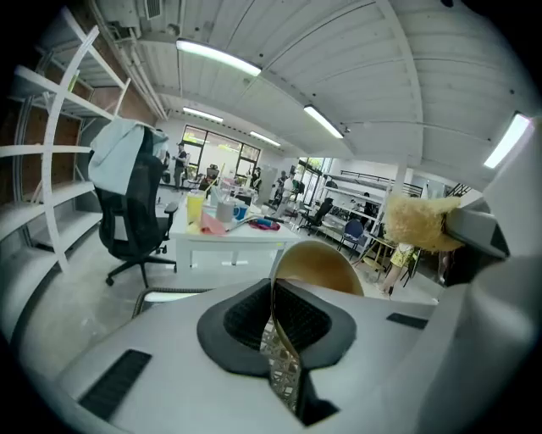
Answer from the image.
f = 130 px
Q: Which is the more distant of the surface at (x=266, y=127) and the bowl at (x=318, y=265)?
A: For the surface at (x=266, y=127) versus the bowl at (x=318, y=265), the deeper object is the surface at (x=266, y=127).
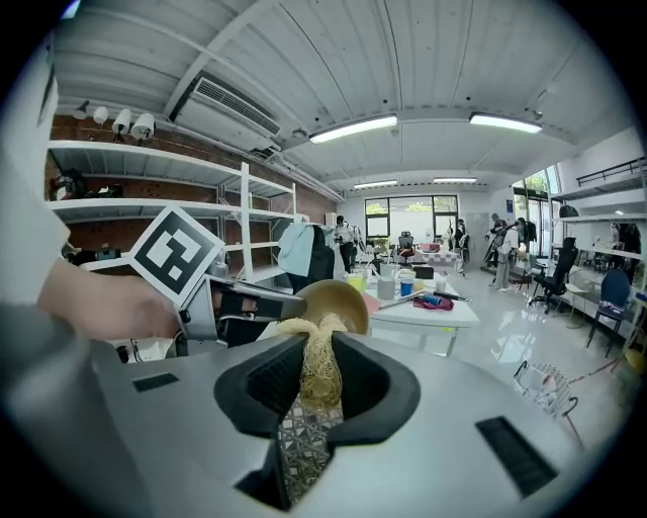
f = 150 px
Q: Which is the more distant of the bowl at (x=339, y=303) and the surface at (x=459, y=263)?
A: For the bowl at (x=339, y=303) versus the surface at (x=459, y=263), the deeper object is the surface at (x=459, y=263).
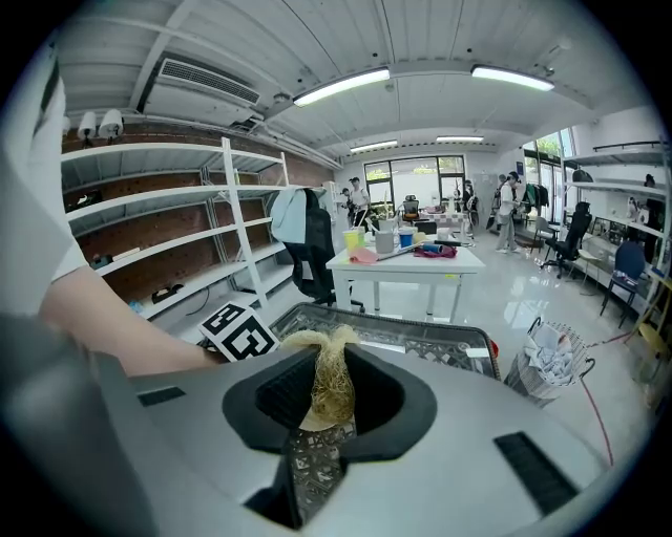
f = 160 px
Q: Which is the more distant of the surface at (x=463, y=146) and the surface at (x=435, y=260)?
A: For the surface at (x=463, y=146) versus the surface at (x=435, y=260), the deeper object is the surface at (x=463, y=146).
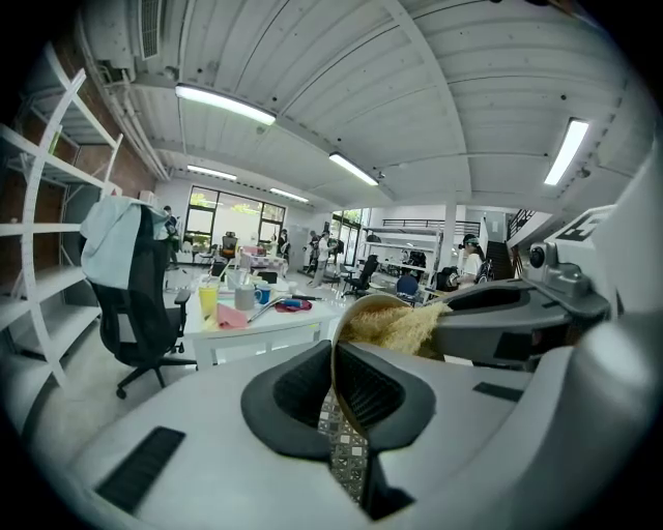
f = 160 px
Q: Which is the more distant of the surface at (x=444, y=249) and the surface at (x=292, y=263)?
A: For the surface at (x=444, y=249) versus the surface at (x=292, y=263), the deeper object is the surface at (x=292, y=263).
